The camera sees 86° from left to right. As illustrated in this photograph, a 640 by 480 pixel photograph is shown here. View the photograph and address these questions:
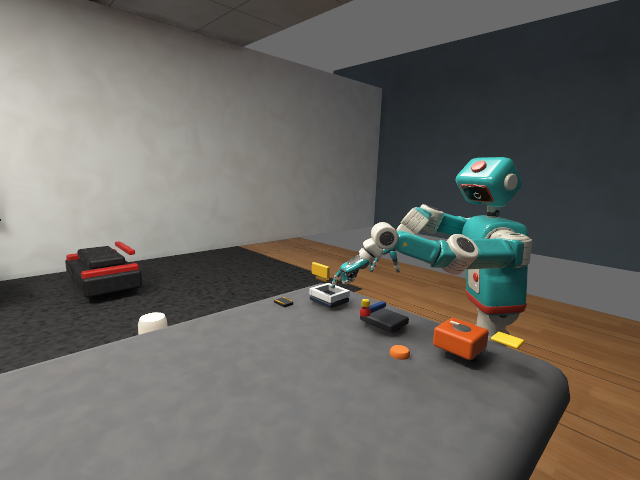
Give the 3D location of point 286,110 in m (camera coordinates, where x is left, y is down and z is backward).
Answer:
(0.562, -2.173, -5.804)

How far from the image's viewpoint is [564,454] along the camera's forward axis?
1.62m

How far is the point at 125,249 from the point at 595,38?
6635mm

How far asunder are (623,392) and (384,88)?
673.5cm

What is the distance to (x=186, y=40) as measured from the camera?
4531 millimetres

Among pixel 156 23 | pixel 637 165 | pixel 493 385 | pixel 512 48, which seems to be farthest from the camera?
pixel 512 48

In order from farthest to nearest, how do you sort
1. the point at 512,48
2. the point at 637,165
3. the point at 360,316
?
the point at 512,48, the point at 637,165, the point at 360,316

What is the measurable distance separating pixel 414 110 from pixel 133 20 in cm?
499.4

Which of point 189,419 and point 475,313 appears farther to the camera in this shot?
point 475,313

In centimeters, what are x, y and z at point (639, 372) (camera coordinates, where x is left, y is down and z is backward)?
(-214.5, 89.0, -232.2)

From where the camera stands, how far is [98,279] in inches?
121.30

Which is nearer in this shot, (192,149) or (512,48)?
(192,149)

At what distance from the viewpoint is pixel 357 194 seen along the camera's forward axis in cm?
743.4

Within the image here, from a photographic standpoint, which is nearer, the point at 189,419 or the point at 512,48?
the point at 189,419

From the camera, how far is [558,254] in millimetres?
5455

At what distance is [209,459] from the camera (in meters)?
0.52

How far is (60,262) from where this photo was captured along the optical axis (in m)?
3.99

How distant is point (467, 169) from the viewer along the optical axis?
3.547ft

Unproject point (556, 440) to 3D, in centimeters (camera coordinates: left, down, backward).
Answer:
(-116.5, 98.7, -170.3)

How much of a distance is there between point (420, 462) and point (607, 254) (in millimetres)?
6027

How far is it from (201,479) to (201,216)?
489.9 centimetres

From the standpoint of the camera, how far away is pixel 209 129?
4943 millimetres

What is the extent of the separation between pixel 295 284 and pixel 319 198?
3.14m
